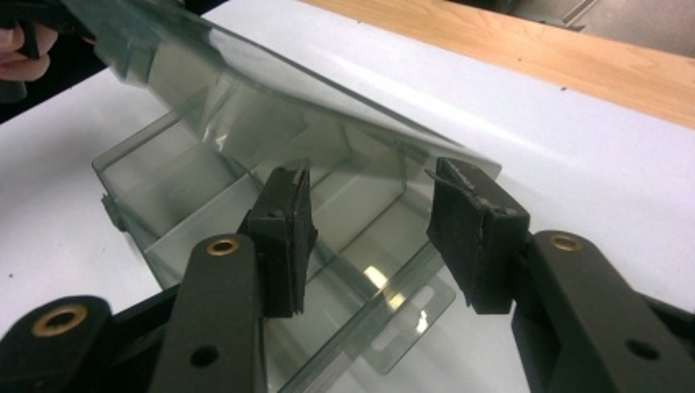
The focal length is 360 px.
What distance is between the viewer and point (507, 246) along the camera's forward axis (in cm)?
7.4

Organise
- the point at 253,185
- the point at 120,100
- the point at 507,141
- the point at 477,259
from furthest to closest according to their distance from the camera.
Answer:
the point at 120,100 → the point at 507,141 → the point at 253,185 → the point at 477,259

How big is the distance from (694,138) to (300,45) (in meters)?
0.304

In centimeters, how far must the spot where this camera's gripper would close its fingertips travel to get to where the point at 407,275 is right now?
4.1

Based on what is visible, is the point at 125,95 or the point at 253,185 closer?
the point at 253,185

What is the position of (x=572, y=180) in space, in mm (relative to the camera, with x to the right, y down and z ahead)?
(125, -8, 196)

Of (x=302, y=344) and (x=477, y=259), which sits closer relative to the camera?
(x=477, y=259)

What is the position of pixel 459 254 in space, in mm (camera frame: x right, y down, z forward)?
(27, 14, 86)

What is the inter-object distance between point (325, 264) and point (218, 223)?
61mm

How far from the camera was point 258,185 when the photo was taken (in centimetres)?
19.1

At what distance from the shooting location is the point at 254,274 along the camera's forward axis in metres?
0.066

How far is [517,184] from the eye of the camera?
20.3 cm

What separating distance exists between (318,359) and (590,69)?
295mm

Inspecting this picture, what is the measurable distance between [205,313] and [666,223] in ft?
0.689

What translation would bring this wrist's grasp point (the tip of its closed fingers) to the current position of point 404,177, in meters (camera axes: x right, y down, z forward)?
(0.024, -0.017, 0.091)

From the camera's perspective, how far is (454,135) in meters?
0.234

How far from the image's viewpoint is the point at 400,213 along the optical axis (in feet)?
0.668

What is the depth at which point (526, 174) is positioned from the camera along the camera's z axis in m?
0.205

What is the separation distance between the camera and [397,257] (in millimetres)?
188

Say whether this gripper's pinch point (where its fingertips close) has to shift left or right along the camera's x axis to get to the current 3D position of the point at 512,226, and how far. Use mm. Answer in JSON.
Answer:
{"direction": "right", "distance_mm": 25}

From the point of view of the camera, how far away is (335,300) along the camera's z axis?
0.590ft

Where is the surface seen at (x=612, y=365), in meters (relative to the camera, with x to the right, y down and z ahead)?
(0.033, 0.021, 0.045)

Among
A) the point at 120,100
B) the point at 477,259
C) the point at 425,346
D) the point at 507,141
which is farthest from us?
the point at 120,100

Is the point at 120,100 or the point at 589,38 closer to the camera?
the point at 589,38

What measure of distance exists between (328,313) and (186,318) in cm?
12.8

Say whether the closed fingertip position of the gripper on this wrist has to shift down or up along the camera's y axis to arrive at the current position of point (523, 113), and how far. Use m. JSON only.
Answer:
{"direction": "up", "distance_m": 0.061}

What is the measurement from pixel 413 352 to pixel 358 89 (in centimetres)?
20.1
